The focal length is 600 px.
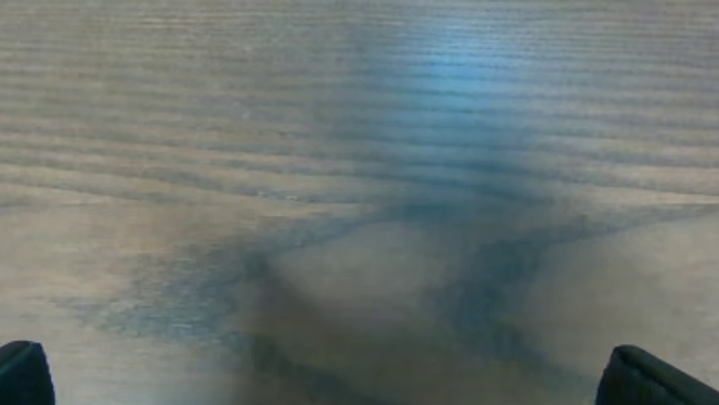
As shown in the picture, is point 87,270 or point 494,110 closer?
point 87,270

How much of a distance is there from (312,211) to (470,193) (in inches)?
2.19

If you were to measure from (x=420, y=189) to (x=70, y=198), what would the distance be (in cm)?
12.6

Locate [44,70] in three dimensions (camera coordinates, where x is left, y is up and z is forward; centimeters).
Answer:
(12.7, 5.3, 22.8)

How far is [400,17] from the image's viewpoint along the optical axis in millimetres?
239

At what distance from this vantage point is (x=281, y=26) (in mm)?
237

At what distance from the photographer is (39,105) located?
0.222 meters

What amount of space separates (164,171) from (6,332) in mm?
75

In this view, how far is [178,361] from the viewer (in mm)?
190

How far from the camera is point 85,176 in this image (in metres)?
0.212

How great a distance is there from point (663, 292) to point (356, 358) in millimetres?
102

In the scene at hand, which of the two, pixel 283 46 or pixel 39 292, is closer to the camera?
pixel 39 292

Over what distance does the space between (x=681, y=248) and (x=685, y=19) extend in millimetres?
97

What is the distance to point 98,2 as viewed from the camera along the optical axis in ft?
0.789

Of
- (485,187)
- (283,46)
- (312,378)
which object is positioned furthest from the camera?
(283,46)

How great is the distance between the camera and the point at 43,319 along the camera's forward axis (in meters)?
0.194

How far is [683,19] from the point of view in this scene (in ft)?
0.789

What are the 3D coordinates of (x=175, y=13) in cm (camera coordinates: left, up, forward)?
(7.7, 7.9, 23.9)

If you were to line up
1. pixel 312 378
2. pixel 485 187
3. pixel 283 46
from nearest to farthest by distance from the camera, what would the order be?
pixel 312 378, pixel 485 187, pixel 283 46

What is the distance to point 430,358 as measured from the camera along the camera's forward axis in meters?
0.193

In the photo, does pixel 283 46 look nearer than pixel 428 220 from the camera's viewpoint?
No

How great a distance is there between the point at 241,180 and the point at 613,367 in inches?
5.77

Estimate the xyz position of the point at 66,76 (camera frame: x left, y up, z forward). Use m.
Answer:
(0.117, 0.050, 0.227)
